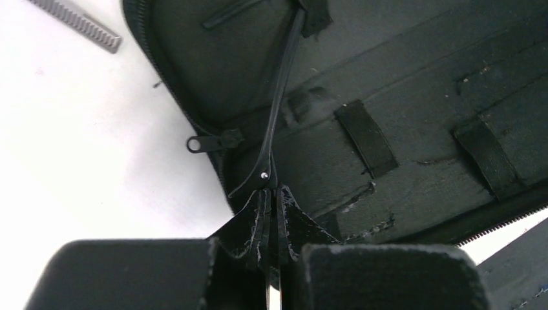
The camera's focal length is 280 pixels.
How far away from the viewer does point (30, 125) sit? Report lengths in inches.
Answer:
6.2
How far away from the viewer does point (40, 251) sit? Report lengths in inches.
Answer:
7.5
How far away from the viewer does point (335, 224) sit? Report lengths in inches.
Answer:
6.9
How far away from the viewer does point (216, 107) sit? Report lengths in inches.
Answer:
6.1
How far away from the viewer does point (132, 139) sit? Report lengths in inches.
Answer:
6.4
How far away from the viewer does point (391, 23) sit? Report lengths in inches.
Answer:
5.9
